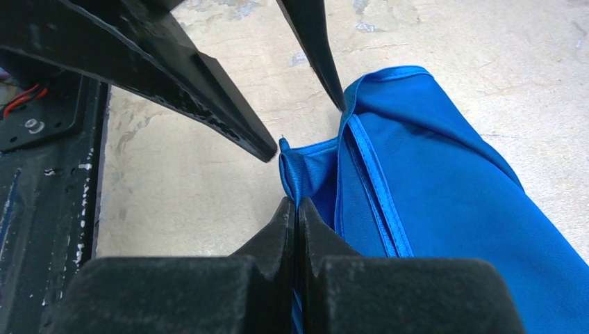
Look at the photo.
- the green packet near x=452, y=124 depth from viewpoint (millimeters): not in view
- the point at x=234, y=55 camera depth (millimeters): 285
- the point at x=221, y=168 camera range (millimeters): 220
